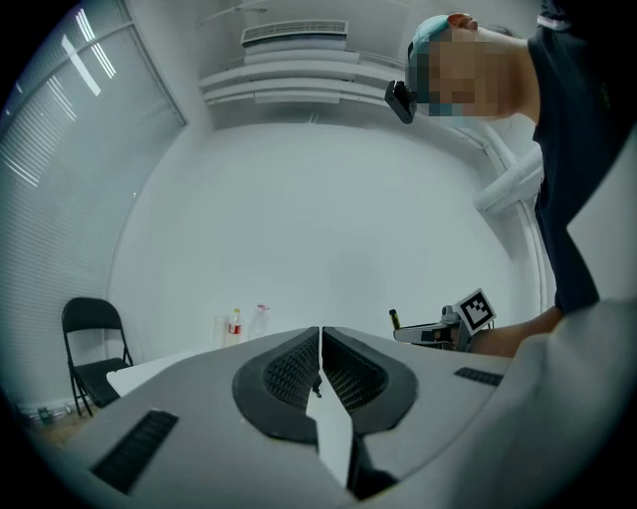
Depth to the spot at [325, 320], please. (in metres)
approx. 0.733 metres

depth from camera for the spot at [282, 145]
(in metres)
approx. 1.105 metres

Along the viewing direction, how far away is the spot at [392, 212]? (in metres)
approx. 0.933 metres

depth of the spot at [313, 250]
(in metres)
approx. 0.840 metres

Is the spot at [234, 158] nearer the camera than the spot at [198, 251], or is it the reverse?
the spot at [198, 251]

Are the camera and the spot at [242, 135] separated by more than 0.7 metres?
yes

